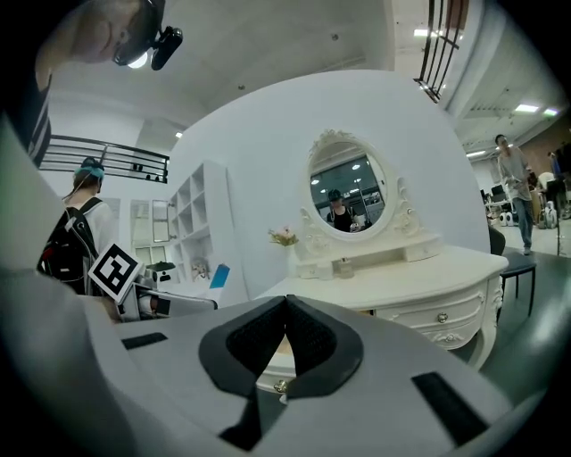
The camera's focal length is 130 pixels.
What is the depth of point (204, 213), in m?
1.182
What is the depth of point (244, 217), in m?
1.103
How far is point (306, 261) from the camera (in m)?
0.744
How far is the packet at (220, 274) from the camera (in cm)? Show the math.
Physical size ≈ 4.0 cm
Edge pixels: (215, 289), (225, 264)
Apparent size = √((225 − 215)² + (289 − 264)²) = 27 px
Distance from the camera = focal length × physical size / apparent size = 130 × 4.0 / 27 = 19.3 cm
